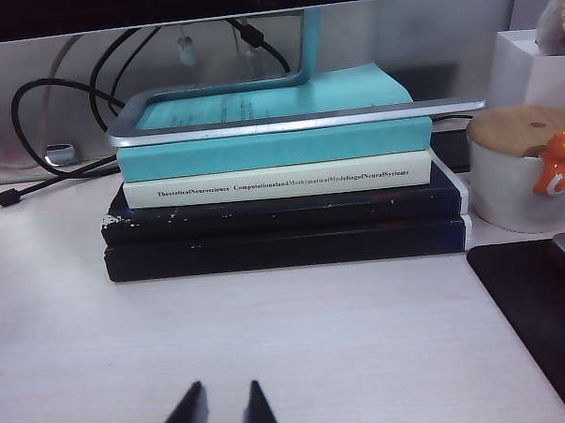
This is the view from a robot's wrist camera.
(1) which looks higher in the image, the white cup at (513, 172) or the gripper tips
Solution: the white cup at (513, 172)
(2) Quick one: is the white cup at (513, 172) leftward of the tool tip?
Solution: nope
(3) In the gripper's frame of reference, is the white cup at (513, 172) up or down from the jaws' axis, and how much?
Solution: 6.1 cm down
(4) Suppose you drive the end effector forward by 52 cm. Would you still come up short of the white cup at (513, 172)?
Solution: nope
